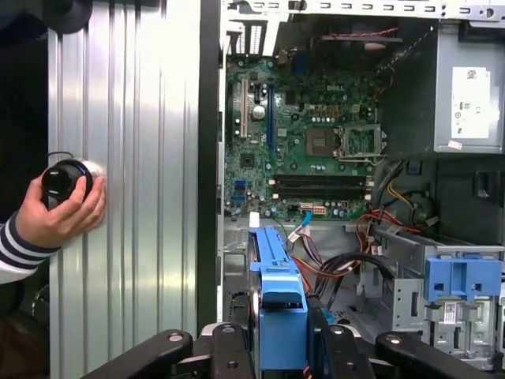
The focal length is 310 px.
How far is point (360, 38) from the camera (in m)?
0.335
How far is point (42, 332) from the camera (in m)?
0.807
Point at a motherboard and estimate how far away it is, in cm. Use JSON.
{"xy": [304, 138], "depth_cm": 47.7}
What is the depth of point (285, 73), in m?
0.473
